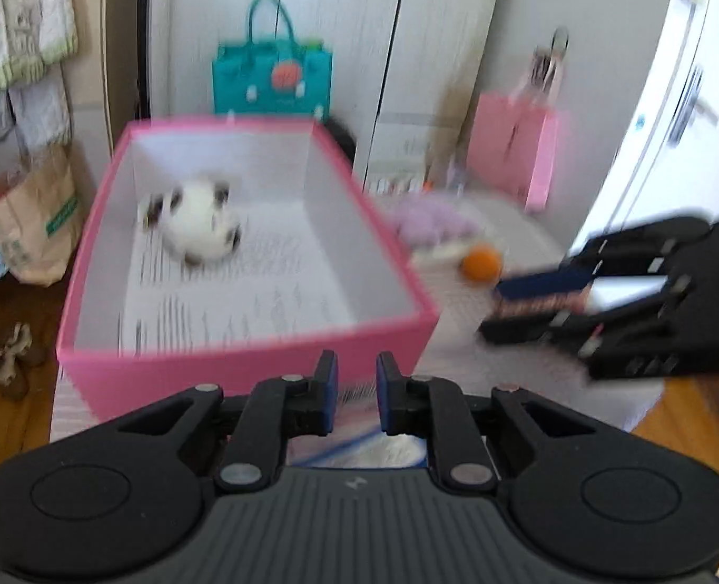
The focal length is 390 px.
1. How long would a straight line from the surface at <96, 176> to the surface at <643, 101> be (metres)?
1.571
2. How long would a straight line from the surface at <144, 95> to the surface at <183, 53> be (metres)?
0.171
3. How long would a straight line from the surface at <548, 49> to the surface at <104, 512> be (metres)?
1.216
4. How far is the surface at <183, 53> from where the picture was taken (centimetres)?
82.5
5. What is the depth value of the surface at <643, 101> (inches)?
24.3
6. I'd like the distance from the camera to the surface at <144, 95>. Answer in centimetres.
88.3
